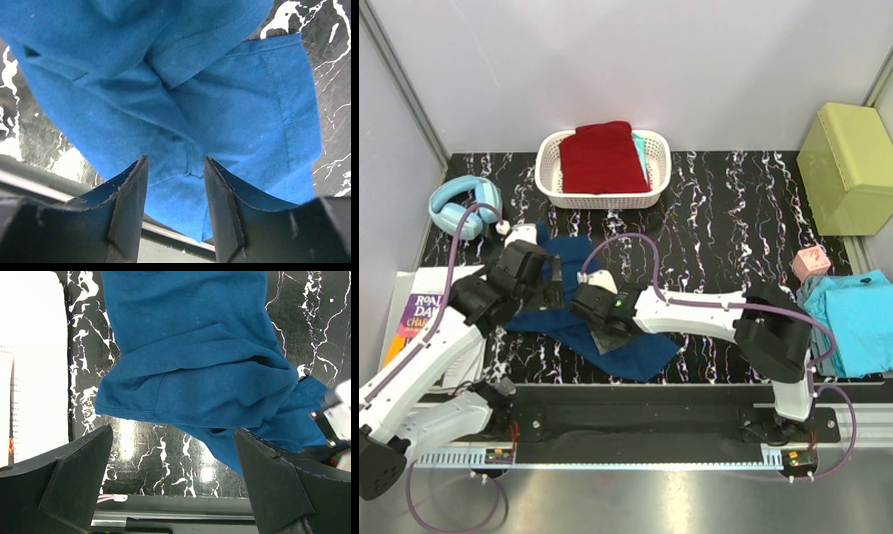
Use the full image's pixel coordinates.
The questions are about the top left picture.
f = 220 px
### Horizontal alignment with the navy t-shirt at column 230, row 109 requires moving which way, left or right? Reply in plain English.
The navy t-shirt at column 230, row 109 is positioned to the gripper's right.

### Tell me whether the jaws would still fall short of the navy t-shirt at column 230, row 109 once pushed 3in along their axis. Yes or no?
No.

